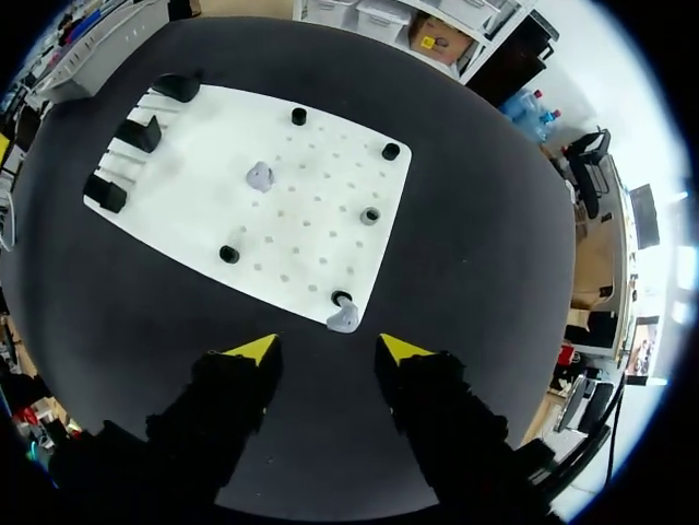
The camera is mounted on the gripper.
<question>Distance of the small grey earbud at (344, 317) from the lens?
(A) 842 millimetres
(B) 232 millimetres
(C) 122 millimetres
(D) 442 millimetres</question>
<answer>(C) 122 millimetres</answer>
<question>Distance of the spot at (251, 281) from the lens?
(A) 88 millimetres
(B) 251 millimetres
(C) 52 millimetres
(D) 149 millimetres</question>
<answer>(D) 149 millimetres</answer>
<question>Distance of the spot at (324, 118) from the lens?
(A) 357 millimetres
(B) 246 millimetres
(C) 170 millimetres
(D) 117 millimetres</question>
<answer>(C) 170 millimetres</answer>
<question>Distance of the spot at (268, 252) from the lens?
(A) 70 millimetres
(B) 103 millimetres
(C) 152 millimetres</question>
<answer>(C) 152 millimetres</answer>
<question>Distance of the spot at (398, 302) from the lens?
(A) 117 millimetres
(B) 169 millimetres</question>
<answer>(B) 169 millimetres</answer>
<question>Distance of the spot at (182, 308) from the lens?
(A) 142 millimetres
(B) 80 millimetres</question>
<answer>(A) 142 millimetres</answer>
